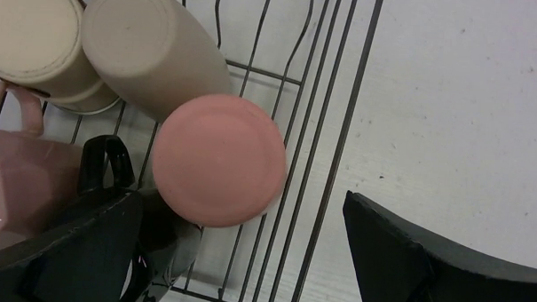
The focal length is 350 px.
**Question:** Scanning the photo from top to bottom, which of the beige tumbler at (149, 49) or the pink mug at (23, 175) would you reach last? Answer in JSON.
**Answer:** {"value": "the pink mug"}

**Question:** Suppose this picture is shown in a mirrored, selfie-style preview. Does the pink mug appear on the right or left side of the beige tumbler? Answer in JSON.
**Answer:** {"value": "right"}

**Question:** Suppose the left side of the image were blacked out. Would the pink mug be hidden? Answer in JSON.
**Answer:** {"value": "yes"}

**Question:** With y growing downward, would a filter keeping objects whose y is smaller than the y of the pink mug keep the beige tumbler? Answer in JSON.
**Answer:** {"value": "yes"}

